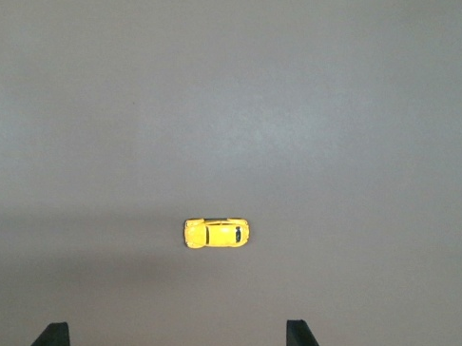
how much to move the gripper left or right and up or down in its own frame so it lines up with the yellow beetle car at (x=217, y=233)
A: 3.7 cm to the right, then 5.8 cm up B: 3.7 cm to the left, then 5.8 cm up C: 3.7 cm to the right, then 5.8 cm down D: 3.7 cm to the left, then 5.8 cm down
C
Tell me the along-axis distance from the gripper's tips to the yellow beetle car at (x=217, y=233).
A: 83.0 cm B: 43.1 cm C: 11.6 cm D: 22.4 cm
B
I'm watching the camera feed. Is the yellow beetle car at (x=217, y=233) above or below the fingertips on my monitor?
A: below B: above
B
